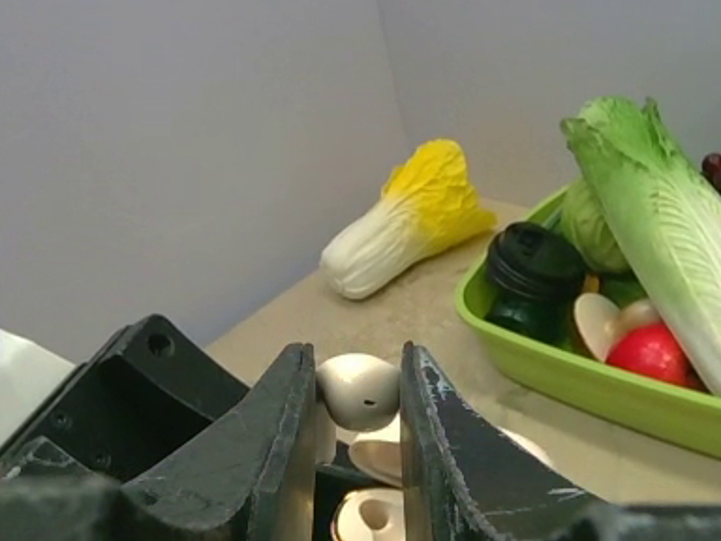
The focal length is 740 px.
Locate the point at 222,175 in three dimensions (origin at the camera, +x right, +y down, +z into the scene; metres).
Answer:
(-0.156, -0.107, 0.837)

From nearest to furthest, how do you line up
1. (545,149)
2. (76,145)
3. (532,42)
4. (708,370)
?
(708,370)
(76,145)
(532,42)
(545,149)

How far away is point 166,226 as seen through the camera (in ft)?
2.650

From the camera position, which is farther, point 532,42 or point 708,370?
point 532,42

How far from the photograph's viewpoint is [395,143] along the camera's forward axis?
3.288 feet

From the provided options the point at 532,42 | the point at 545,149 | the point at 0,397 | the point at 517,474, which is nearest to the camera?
the point at 517,474

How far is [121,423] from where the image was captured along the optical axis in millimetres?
202

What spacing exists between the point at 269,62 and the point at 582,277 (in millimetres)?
429

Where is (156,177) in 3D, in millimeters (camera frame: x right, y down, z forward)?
(-216, -99, 785)

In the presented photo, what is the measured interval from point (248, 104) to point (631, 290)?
1.507 feet

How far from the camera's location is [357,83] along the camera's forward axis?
3.063ft

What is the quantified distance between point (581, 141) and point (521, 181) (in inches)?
11.15

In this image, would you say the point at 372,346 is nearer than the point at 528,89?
Yes

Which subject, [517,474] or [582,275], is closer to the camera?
[517,474]

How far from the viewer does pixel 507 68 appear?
82.5cm

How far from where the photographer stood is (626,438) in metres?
0.574

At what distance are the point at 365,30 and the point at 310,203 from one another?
0.739ft

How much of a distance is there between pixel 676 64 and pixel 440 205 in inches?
10.86

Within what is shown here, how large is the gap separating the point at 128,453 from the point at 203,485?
13.3cm

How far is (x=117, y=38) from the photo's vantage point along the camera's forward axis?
72.2cm

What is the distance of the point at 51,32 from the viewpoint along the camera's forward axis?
0.681 m

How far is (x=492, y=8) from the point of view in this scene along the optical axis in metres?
0.796

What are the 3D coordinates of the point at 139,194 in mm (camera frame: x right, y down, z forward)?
(-232, -80, 778)
